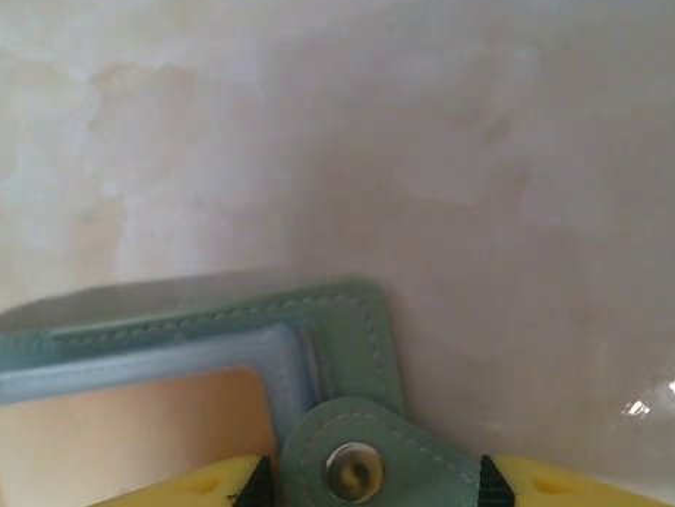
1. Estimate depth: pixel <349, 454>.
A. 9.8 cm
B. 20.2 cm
A. 9.8 cm
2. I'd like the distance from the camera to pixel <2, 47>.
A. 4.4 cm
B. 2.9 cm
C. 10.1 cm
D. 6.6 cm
C. 10.1 cm
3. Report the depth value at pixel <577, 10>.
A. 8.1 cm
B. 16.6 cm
A. 8.1 cm
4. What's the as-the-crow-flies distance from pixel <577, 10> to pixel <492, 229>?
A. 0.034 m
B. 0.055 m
A. 0.034 m
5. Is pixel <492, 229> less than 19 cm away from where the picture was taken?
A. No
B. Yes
B. Yes
